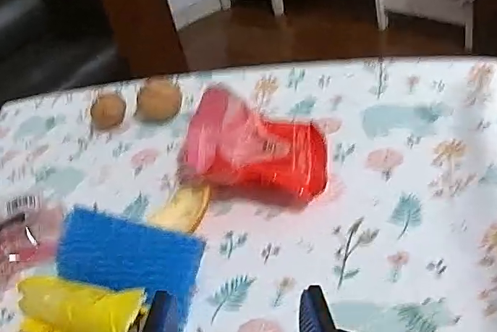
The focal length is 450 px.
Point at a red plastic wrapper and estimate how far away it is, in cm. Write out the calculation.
Position in the image: (233, 139)
Endpoints: (187, 131), (326, 157)
Size in the image = √((326 - 187)² + (157 - 131)²) = 141 px
Real size ≈ 9.3 cm
Depth = focal length × real size / size in the image = 450 × 9.3 / 141 = 29.7 cm
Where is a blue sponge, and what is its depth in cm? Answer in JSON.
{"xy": [104, 251], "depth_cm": 23.6}
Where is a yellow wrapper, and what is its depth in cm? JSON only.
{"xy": [88, 312], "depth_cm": 20.5}
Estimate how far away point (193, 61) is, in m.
1.696
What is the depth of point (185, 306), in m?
0.223
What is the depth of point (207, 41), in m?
1.815
